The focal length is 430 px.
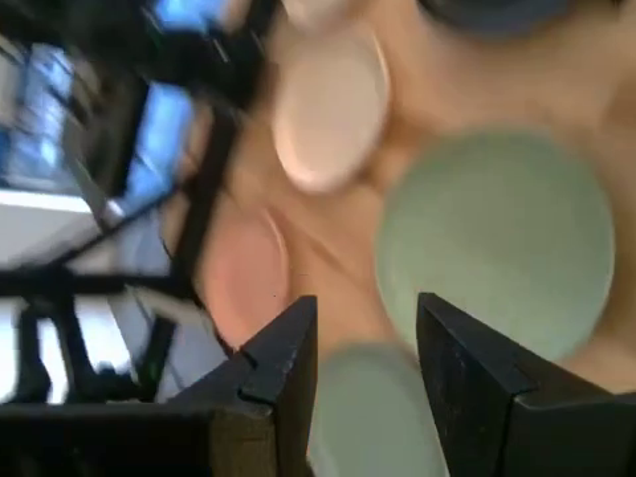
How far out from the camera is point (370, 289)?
45.5cm

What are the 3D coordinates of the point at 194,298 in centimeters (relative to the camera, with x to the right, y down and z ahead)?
(-21.6, 10.5, 75.5)

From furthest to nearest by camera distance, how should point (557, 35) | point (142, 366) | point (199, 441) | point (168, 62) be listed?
point (142, 366) → point (168, 62) → point (557, 35) → point (199, 441)

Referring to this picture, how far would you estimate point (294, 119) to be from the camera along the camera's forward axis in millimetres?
562

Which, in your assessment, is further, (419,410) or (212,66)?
(212,66)

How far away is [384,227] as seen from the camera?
43.6 cm

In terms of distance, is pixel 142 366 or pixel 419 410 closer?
pixel 419 410

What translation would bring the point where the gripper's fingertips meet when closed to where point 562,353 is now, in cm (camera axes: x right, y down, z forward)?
(16.2, 6.3, 19.4)

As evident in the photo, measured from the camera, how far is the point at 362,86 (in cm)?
47.8

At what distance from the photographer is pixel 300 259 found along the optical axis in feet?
1.781

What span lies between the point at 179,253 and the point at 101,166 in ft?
1.292

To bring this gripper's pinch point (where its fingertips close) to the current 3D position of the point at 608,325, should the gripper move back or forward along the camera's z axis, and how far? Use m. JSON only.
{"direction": "forward", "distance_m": 0.181}

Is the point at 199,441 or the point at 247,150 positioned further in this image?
the point at 247,150

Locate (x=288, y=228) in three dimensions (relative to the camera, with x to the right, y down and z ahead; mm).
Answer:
(-39, -13, 566)

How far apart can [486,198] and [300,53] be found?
325 mm

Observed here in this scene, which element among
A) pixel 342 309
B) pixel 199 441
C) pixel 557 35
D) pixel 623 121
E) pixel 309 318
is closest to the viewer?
pixel 199 441

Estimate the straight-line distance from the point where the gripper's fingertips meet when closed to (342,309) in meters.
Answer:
0.379

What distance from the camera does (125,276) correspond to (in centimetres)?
69.8

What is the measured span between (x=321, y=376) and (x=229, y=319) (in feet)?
0.701

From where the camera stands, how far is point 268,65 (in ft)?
2.051

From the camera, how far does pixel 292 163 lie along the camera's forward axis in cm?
54.6

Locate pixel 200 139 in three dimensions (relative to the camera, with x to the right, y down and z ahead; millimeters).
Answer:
(-201, -170, 743)

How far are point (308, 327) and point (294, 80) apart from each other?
0.520 meters

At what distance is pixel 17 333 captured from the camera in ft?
2.669

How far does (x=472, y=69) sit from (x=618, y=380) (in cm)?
27.4

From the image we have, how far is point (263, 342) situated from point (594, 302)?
0.988 ft

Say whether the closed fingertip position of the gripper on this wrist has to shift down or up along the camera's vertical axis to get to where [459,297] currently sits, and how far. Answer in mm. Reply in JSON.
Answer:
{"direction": "down", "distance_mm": 33}
